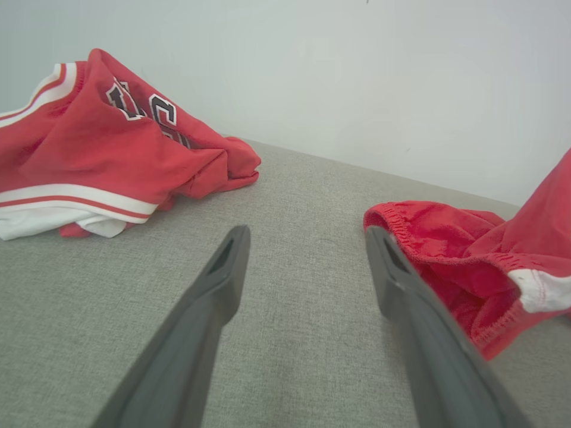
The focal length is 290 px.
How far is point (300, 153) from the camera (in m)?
0.459
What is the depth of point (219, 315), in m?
0.081
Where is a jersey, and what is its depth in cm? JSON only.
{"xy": [83, 142], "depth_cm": 20.2}
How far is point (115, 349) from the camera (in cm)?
17.2
